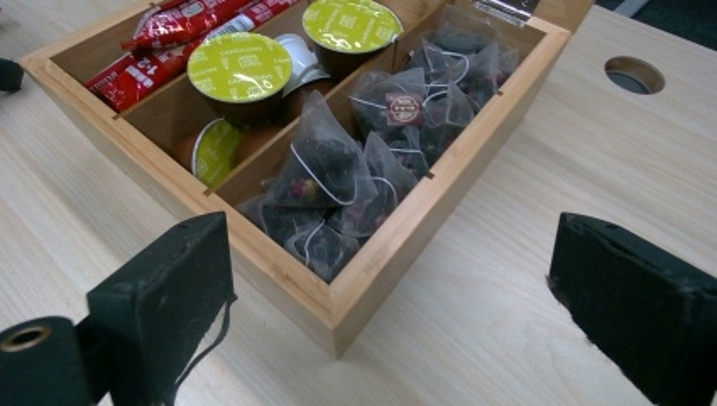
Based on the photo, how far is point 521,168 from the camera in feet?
0.861

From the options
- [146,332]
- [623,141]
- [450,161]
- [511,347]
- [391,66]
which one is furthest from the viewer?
[623,141]

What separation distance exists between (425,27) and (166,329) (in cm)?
22.9

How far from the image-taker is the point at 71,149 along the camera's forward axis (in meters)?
0.262

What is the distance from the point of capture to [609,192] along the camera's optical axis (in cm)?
25.4

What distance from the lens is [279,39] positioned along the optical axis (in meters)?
0.237

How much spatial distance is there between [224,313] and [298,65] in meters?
0.157

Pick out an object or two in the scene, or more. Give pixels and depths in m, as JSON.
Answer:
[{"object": "tea bags", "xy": [339, 170], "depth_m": 0.175}]

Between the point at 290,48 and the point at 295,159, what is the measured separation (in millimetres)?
103

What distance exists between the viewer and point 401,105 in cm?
20.7

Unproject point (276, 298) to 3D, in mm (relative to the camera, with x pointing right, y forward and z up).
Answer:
(-39, 177, -46)

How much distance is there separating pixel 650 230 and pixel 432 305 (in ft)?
0.516

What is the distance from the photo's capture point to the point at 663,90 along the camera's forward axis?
1.016 ft

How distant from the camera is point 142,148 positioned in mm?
170

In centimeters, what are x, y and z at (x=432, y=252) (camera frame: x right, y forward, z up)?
(4.6, 22.7, -3.0)

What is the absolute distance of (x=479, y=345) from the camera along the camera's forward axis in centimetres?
19.9

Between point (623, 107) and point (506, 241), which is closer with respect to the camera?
point (506, 241)

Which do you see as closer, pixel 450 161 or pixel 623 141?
pixel 450 161
